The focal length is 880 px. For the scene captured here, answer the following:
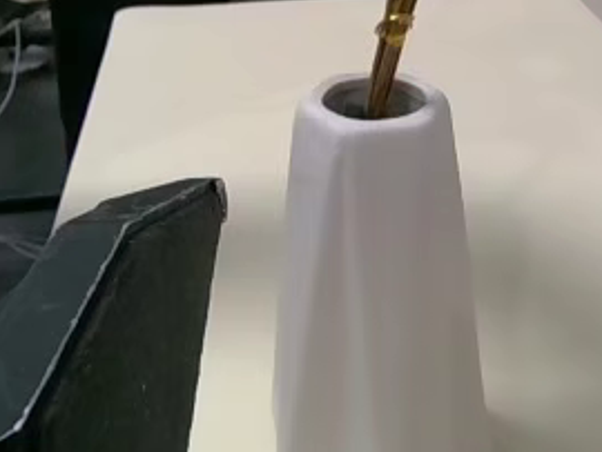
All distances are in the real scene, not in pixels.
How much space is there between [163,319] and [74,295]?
1.5 cm

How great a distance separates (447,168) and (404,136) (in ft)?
0.069

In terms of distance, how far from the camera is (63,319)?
0.069m

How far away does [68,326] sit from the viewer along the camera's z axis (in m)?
0.069

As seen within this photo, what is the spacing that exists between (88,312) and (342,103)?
0.203 m

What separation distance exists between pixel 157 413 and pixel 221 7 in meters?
0.719

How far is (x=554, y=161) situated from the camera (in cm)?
50.1

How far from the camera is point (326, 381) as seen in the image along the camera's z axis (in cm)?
27.3

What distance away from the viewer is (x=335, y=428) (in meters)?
0.279

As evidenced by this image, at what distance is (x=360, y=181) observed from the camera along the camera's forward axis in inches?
9.57

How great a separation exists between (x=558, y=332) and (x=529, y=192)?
0.387ft

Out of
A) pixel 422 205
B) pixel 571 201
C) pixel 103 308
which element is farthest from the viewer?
pixel 571 201

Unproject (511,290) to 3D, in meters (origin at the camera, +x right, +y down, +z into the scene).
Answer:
(0.097, 0.030, 0.402)

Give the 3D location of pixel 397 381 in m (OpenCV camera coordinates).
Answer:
(0.030, 0.046, 0.269)

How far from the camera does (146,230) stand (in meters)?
0.082

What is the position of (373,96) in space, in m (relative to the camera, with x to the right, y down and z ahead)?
(0.021, -0.038, 0.257)

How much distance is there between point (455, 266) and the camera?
266 millimetres

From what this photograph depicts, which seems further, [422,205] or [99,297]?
[422,205]

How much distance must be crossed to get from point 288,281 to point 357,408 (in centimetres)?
4.3

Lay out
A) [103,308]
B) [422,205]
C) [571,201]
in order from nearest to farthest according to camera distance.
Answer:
[103,308] → [422,205] → [571,201]

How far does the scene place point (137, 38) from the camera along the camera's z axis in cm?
71.8

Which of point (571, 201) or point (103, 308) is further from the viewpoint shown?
point (571, 201)
